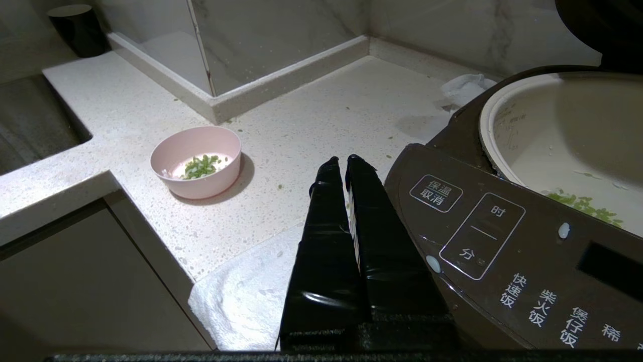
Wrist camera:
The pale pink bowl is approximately 0.123 m in width.
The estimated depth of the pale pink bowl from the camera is 0.481 m.
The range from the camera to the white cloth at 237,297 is 0.328 m.
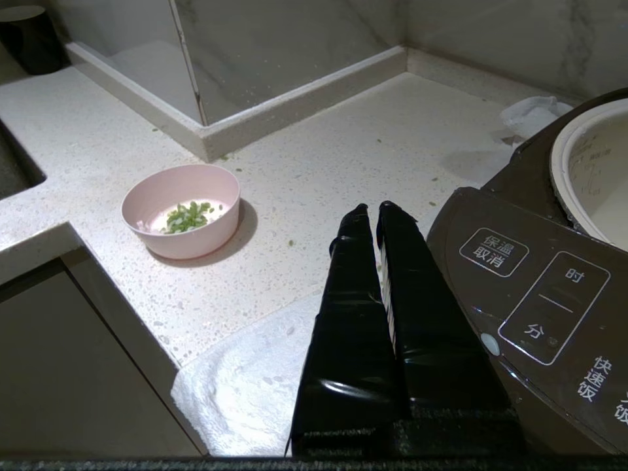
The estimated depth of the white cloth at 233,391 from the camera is 0.326 m.
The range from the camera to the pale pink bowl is 0.481 m.
